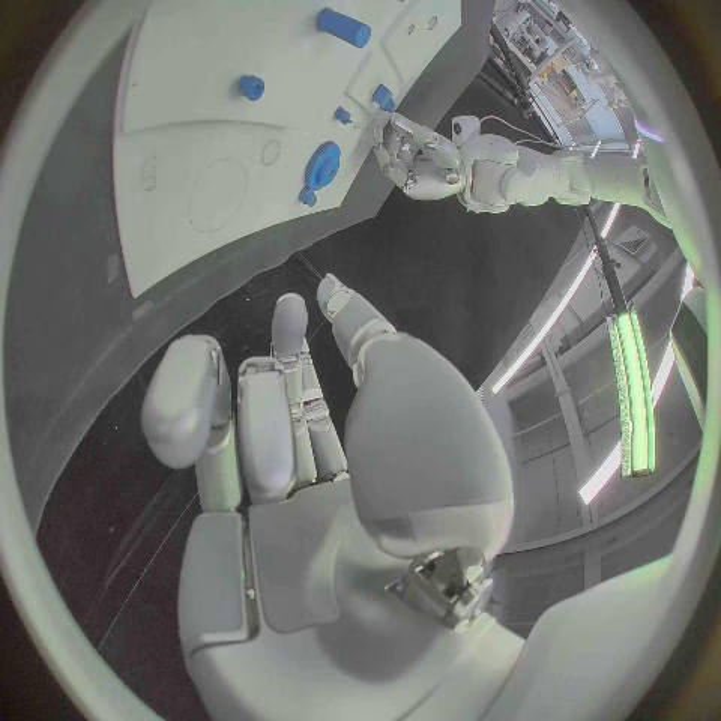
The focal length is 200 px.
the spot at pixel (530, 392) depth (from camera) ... 2037 mm
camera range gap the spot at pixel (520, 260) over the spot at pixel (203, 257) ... 703 mm
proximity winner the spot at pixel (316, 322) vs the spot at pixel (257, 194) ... the spot at pixel (257, 194)
